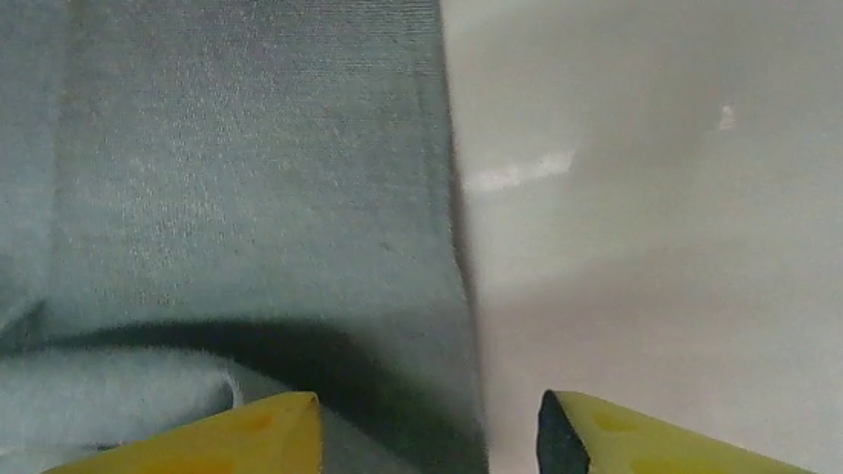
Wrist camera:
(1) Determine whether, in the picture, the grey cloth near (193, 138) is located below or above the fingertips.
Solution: above
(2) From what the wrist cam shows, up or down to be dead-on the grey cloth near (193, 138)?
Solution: up
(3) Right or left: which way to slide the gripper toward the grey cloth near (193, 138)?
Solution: left
